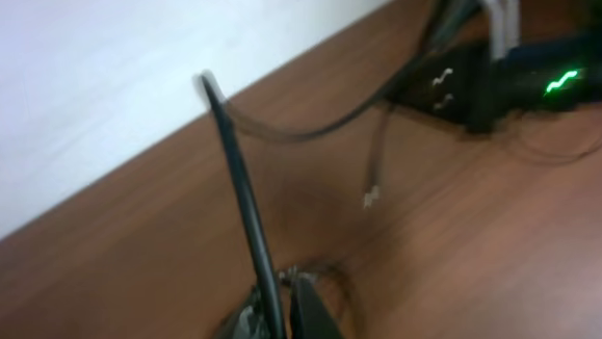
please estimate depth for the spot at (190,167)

Roughly 56.9 cm

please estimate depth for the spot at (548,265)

Roughly 38.7 cm

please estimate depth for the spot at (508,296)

Roughly 37.4 cm

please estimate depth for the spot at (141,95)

Roughly 55.2 cm

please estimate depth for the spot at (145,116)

Roughly 57.8 cm

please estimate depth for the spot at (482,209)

Roughly 44.1 cm

